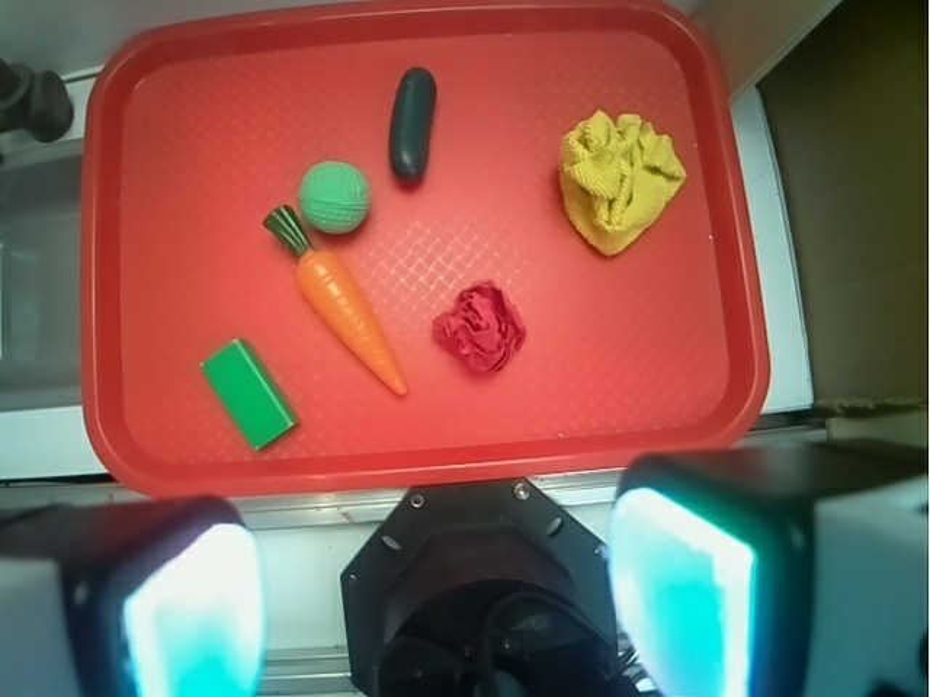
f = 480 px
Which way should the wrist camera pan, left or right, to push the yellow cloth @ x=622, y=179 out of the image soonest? left
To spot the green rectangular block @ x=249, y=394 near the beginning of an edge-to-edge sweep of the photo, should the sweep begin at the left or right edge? left
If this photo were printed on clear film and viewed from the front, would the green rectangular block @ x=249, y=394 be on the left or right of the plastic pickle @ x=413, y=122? left
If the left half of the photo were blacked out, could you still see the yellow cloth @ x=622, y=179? yes
